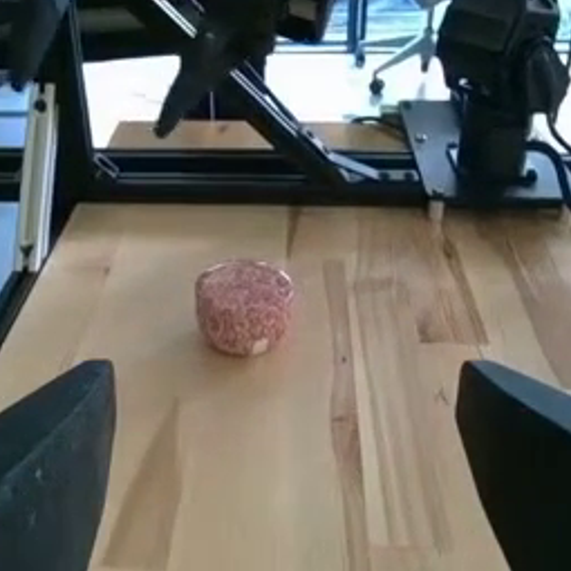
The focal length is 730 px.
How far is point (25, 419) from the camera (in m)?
0.08
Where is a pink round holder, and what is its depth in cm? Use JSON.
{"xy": [245, 287], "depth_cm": 45.7}
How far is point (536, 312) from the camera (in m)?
0.49
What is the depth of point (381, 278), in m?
0.53
